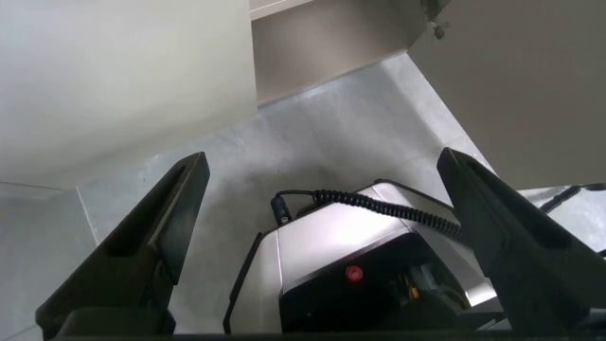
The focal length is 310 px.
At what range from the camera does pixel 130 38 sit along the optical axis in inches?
10.99

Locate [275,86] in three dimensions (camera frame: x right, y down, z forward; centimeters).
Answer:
(-5.6, -18.7, 65.1)

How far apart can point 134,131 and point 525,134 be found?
68.5 cm

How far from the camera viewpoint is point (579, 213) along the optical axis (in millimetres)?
816

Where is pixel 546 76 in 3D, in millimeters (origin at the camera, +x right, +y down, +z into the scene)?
(390, -158, 483)

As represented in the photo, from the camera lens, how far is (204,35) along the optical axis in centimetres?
32.2

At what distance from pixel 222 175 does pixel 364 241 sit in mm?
373

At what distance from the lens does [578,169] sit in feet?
1.689

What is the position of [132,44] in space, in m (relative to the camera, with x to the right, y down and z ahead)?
(-0.160, -0.123, 0.288)

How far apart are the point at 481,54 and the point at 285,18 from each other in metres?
0.401

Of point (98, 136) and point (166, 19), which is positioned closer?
point (166, 19)

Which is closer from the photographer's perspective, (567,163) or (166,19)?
(166,19)

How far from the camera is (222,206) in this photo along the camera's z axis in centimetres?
71.2

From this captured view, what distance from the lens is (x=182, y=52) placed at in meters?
0.334

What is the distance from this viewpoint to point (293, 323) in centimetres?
48.8

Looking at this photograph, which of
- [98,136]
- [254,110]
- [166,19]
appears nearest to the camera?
[166,19]

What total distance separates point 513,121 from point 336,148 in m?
0.371

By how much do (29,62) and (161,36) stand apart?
0.354ft

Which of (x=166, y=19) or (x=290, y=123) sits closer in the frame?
(x=166, y=19)

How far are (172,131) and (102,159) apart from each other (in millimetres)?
127

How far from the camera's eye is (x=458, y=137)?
0.815m

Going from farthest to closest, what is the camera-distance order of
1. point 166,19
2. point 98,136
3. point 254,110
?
point 254,110, point 98,136, point 166,19

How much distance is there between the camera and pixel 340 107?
790 mm
